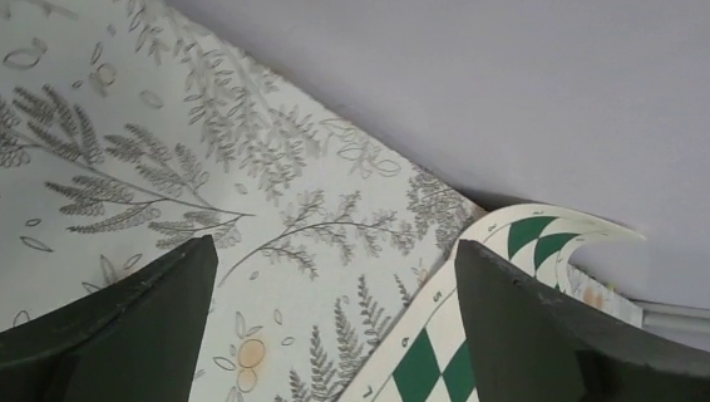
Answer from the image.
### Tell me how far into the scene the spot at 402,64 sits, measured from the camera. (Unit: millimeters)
Approx. 201 mm

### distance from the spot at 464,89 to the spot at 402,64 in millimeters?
Approx. 29 mm

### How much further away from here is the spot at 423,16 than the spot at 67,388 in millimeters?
Approx. 98 mm

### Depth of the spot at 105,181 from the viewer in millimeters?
Approx. 160 mm

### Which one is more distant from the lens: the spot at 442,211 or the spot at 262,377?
The spot at 442,211

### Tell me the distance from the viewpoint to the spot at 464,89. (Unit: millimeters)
Approx. 213 mm

